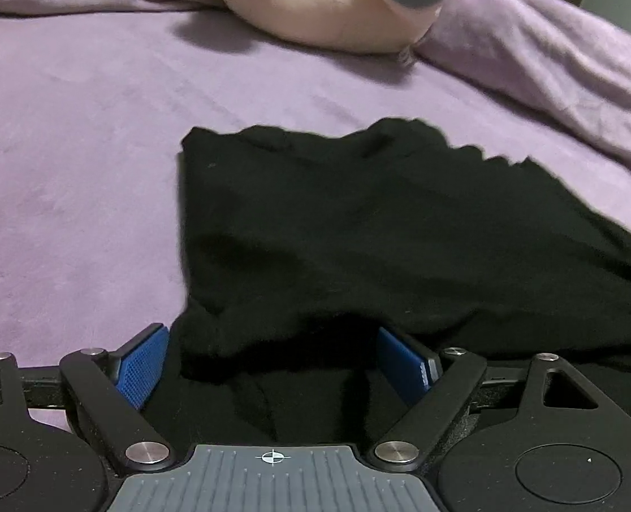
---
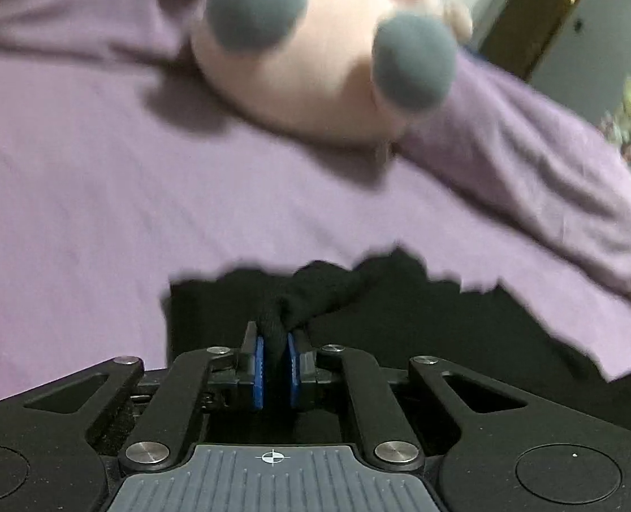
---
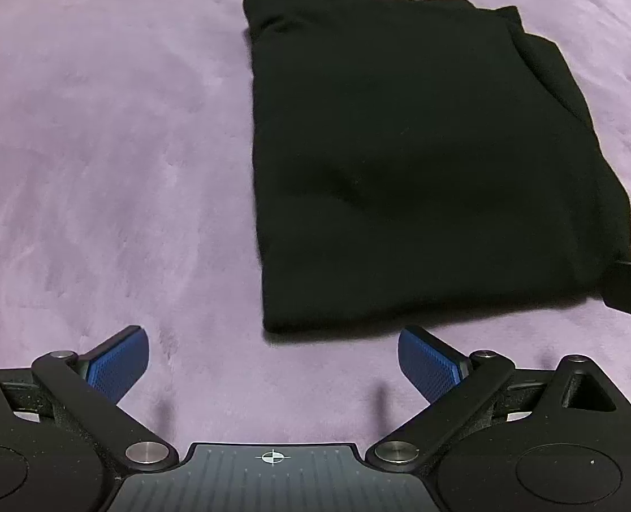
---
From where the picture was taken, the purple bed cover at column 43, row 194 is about nine inches away.
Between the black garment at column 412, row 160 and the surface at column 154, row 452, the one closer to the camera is the surface at column 154, row 452.
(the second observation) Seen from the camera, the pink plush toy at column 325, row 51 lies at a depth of fifteen inches.
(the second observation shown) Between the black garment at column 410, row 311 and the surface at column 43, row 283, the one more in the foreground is the surface at column 43, row 283.
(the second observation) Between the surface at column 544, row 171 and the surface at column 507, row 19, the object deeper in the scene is the surface at column 507, row 19.
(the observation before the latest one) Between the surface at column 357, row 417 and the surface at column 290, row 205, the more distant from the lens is the surface at column 290, row 205.
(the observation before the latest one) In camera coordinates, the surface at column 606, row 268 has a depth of twenty-three inches.
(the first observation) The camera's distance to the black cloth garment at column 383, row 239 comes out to nine inches.
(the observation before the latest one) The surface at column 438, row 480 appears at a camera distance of two inches.
